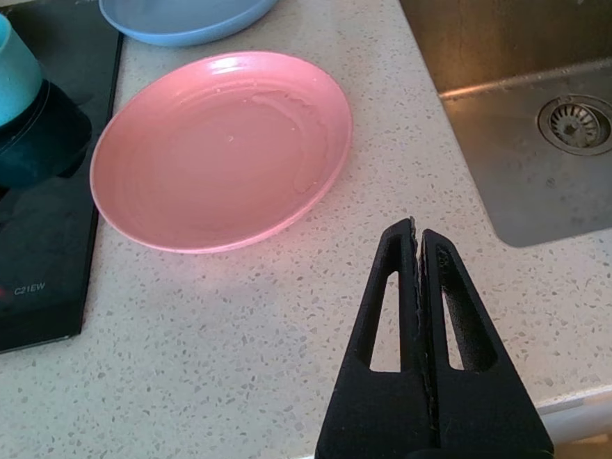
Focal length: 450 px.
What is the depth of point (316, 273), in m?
0.307
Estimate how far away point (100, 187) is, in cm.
32.6
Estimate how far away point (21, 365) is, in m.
0.295
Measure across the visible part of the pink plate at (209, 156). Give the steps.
Physical size ≈ 19.7 cm
Edge pixels: (94, 200), (348, 105)
Size in pixels = √((348 - 94)² + (200 - 105)²) = 271 px
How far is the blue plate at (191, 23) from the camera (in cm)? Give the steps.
Physical size ≈ 13.2 cm
Edge pixels: (110, 23), (252, 23)
Size in pixels = 252 - 110 = 142 px
Depth = focal length × physical size / size in pixels = 450 × 13.2 / 142 = 41.8 cm
